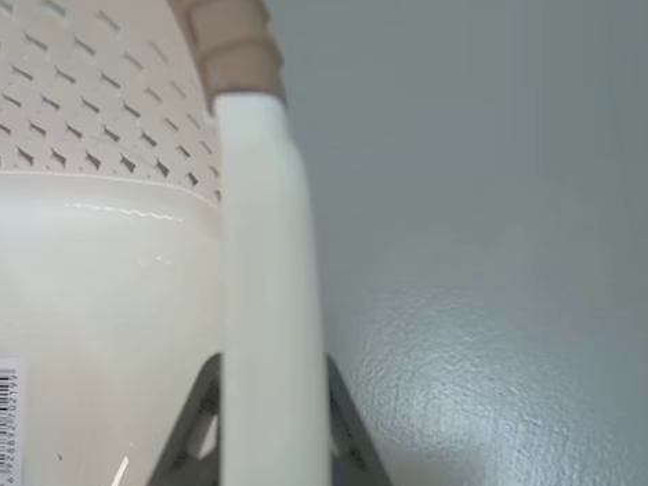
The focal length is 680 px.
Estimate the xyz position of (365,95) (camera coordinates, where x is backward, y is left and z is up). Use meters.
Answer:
(-0.245, -0.013, 0.050)

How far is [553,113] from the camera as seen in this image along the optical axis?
0.239m

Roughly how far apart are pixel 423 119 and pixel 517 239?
5.1 centimetres

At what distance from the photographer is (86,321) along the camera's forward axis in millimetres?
217

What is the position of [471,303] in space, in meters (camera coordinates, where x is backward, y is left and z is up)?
(-0.226, -0.047, -0.020)

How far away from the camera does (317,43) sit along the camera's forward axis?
0.251 meters

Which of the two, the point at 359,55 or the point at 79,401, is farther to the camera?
the point at 359,55

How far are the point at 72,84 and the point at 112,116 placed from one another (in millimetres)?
14

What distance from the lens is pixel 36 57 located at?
176 millimetres

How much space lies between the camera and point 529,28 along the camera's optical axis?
0.247 meters

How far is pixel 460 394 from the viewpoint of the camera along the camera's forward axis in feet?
0.720

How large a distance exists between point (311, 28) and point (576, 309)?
132 mm

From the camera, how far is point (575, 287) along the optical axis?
8.88 inches

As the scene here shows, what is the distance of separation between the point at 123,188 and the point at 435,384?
0.119 m

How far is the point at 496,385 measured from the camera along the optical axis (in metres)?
0.220

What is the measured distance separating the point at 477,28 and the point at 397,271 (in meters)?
0.089

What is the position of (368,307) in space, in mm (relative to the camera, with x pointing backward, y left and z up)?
(-226, -14, -22)

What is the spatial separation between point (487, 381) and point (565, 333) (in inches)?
1.13

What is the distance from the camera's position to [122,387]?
211 millimetres
